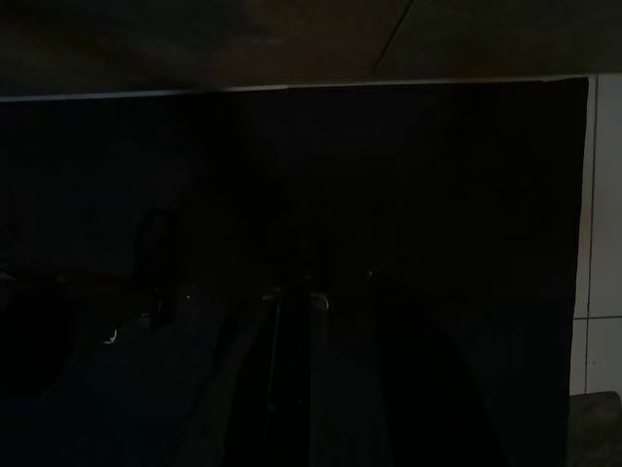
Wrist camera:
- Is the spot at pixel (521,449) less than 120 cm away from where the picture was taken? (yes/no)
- Yes.
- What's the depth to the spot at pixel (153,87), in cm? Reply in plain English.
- In this image, the depth of the spot at pixel (153,87) is roughly 53.7 cm.
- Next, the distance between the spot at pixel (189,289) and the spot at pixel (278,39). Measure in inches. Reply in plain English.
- As the crow flies, the spot at pixel (189,289) to the spot at pixel (278,39) is 16.3 in.
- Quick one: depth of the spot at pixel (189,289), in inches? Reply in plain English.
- The spot at pixel (189,289) has a depth from the camera of 25.2 in.
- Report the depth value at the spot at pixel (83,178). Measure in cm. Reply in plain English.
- The spot at pixel (83,178) has a depth from the camera of 63.9 cm.
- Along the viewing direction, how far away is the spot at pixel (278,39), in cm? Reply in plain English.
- Looking through the camera, the spot at pixel (278,39) is about 39.6 cm away.
